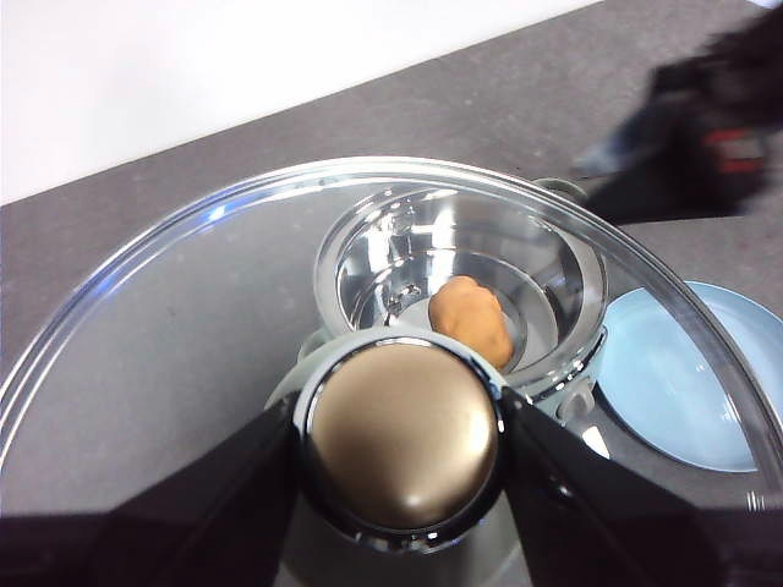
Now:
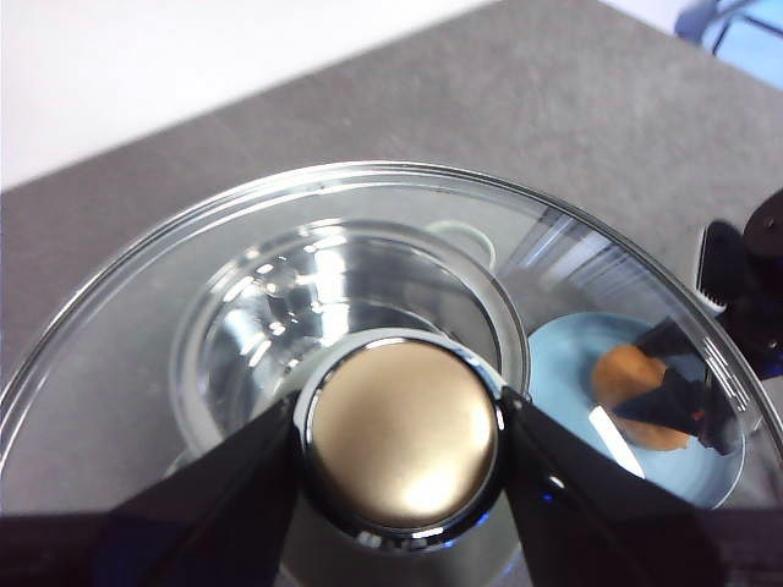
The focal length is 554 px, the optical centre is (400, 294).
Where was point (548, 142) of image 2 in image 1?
hidden
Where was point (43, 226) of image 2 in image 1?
[212, 173]
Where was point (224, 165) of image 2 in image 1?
[358, 134]
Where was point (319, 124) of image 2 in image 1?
[444, 102]
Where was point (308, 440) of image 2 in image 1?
moved
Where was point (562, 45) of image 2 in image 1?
[687, 38]
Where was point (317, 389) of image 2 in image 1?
moved
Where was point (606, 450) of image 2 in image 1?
[682, 401]
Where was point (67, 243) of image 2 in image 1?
hidden
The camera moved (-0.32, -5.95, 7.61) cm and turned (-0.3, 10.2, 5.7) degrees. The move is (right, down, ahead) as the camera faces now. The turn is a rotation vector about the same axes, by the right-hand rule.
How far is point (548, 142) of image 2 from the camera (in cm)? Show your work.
Same point in image 1: hidden, so can't triangulate
Depth by eye ≈ 74.0 cm
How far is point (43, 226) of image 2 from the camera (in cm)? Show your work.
Same point in image 1: (212, 173)
Lens distortion: small
With the camera's turn undone = (212, 173) rotated by (0.3, -10.2, -5.7) degrees = (81, 186)
Disparity in y = 186 - 226 = -40 px
Pixels from centre = 186 - 294 = -108 px
Depth = (focal length × move down - pixels from centre × move ahead) / disparity = (554 × (-5.95) - (-108) × 7.61) / (-40) = (-3296.3 - (-821.88)) / (-40) = -2474.42 / (-40) = 61.9 cm
